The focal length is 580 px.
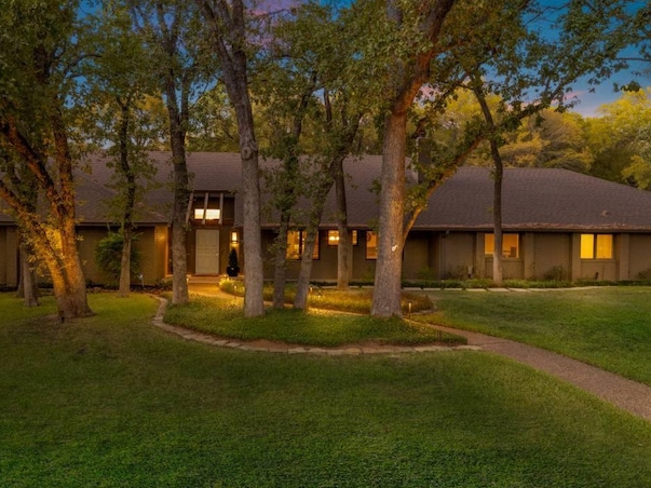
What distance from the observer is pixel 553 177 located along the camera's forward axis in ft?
98.0

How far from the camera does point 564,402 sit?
7.70m

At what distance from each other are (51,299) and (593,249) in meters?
21.9

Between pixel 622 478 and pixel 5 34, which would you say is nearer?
pixel 622 478

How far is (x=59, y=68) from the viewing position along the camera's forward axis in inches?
553

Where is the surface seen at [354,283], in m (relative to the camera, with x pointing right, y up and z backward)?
(1.08, -1.55, -22.87)

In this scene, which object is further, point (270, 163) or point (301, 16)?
point (270, 163)

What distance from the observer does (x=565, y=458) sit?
19.0 ft

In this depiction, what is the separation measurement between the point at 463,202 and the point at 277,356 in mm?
18417

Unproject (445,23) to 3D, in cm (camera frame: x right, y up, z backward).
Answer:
(253, 475, -1282)

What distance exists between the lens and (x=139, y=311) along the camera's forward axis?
1508 centimetres

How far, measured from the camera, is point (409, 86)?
1241 cm

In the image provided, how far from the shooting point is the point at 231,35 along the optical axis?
1269 centimetres

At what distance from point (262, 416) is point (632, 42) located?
15.4m

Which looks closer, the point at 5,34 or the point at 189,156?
the point at 5,34

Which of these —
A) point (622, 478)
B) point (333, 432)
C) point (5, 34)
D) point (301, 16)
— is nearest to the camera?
point (622, 478)

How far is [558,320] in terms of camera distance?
14.4 m

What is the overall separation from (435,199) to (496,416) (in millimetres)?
20221

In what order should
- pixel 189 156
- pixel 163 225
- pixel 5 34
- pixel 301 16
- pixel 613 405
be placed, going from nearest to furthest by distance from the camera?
pixel 613 405, pixel 5 34, pixel 301 16, pixel 163 225, pixel 189 156

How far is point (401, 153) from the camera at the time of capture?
42.7 feet

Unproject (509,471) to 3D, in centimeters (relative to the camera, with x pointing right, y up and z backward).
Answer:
(163, -204, -539)

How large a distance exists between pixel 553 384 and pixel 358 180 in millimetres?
19611

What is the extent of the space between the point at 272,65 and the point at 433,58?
3.73 m
